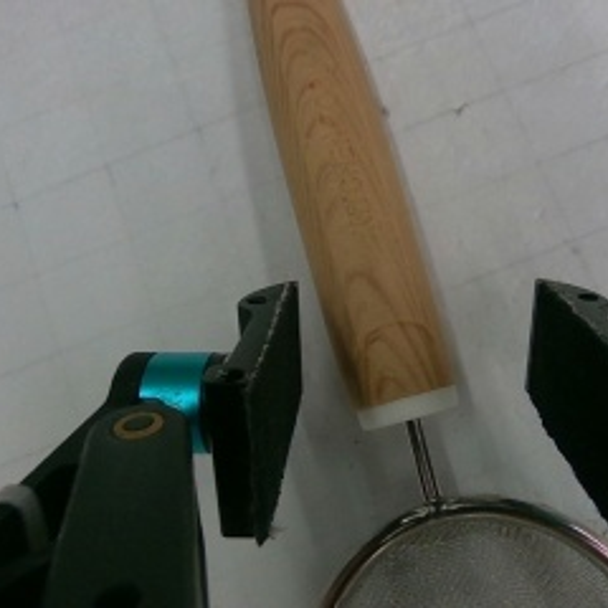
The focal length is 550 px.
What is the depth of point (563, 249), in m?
0.122
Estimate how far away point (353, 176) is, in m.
0.108
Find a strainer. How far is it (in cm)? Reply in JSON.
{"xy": [472, 551], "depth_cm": 11.3}
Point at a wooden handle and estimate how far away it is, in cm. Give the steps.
Location: (345, 186)
Opposite edges: (296, 219), (403, 188)
Apparent size = sqrt((403 - 296)^2 + (219 - 188)^2) = 111 px
True size ≈ 2.2 cm
Distance from the camera = focal length * true size / apparent size = 550 * 2.2 / 111 = 10.9 cm
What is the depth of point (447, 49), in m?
0.131
